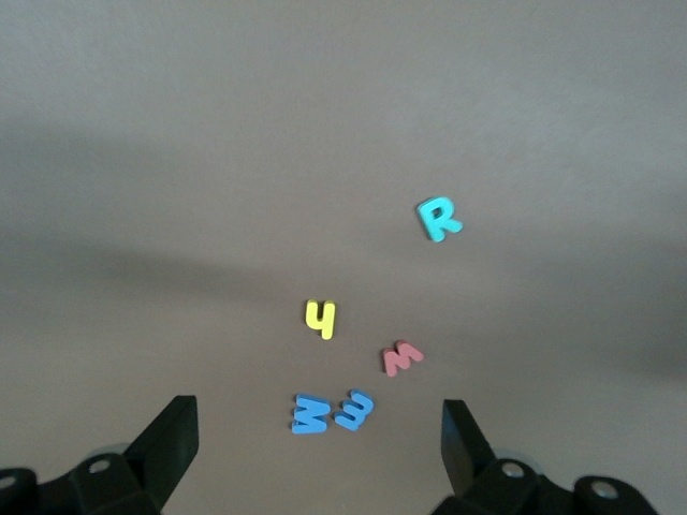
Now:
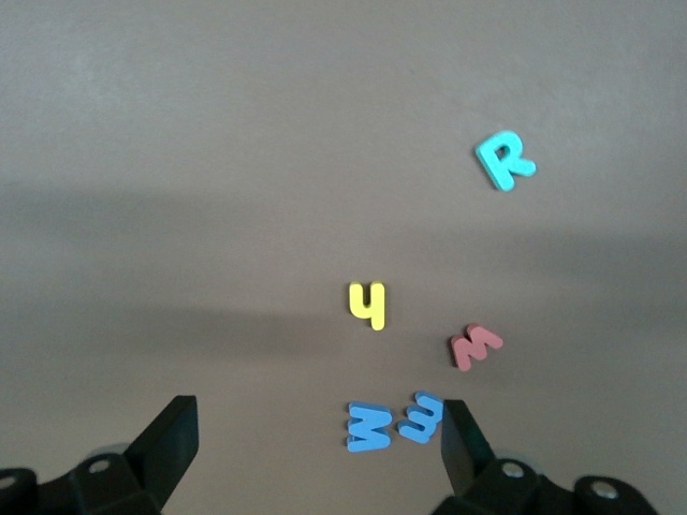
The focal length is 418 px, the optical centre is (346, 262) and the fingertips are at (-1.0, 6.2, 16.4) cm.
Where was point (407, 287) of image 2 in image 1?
[353, 306]
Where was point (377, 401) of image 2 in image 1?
[319, 395]
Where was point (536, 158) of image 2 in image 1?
[463, 218]
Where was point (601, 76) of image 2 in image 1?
[517, 164]
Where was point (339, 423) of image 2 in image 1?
[287, 410]
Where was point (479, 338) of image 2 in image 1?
[405, 352]
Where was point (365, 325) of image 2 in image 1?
[316, 334]
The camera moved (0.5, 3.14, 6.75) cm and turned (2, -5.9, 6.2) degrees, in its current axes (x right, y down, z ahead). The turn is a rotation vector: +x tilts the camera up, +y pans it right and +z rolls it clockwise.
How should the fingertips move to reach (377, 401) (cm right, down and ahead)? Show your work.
Match in image 1: (319, 395)
Lens distortion: small
Without the rotation = (319, 395) rotated by (-2, 5.9, -6.2) degrees = (377, 411)
Disparity in y = 411 - 401 = 10 px
Pixels from centre = 411 - 262 = 149 px
Depth = (focal length * move down - pixels from centre * move ahead) / disparity = (418 * 3.14 - 149 * 6.75) / 10 = (1312.52 - 1005.75) / 10 = 306.77 / 10 = 30.7 cm
Right of the camera = (x - centre x) * depth / focal length = (377 - 346) * 30.7 / 418 = 2.3 cm
Down from the camera = (y - centre y) * depth / focal length = (401 - 262) * 30.7 / 418 = 10.2 cm
From the fingertips = (right, down, depth) - fingertips = (2.3, 10.2, 30.7) - (-1.0, 6.2, 16.4) = (3.3, 4.0, 14.3) cm
Would closing now pinch that exact spot? no
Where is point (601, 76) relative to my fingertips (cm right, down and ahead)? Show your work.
Match in image 1: (517, 164)
Lens distortion: small
Without the rotation = (517, 164) rotated by (-2, 5.9, -6.2) degrees = (556, 154)
Disparity in y = 154 - 76 = 78 px
Pixels from centre = 154 - 262 = -108 px
Depth = (focal length * move down - pixels from centre * move ahead) / disparity = (418 * 3.14 - (-108) * 6.75) / 78 = (1312.52 - (-729)) / 78 = 2041.52 / 78 = 26.2 cm
Right of the camera ~ 16.2 cm
Down from the camera ~ -11.8 cm
From the fingertips = (right, down, depth) - fingertips = (16.2, -11.8, 26.2) - (-1.0, 6.2, 16.4) = (17.2, -18.0, 9.8) cm
Would closing now pinch that exact spot? no
